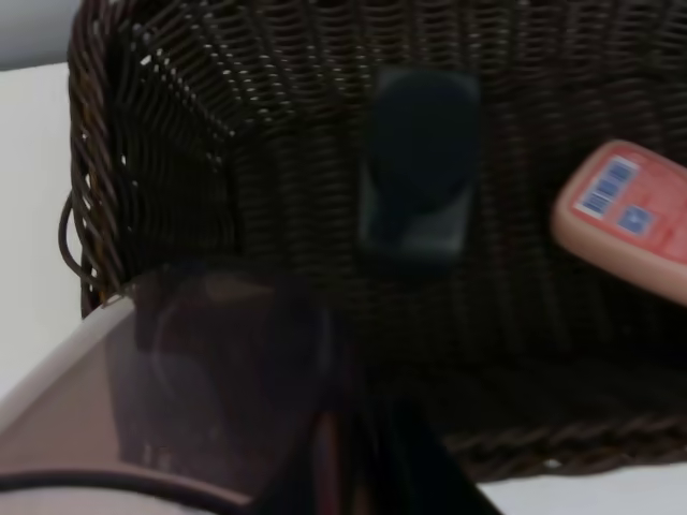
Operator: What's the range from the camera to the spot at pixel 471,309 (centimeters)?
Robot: 29.3
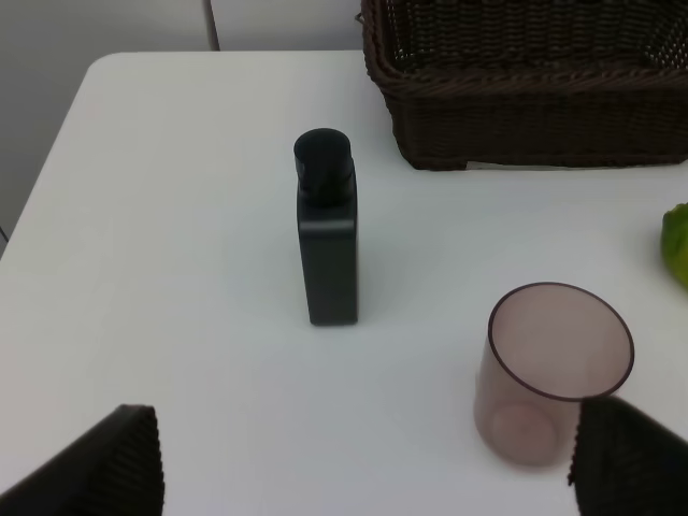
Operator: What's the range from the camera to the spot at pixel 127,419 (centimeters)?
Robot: 11.1
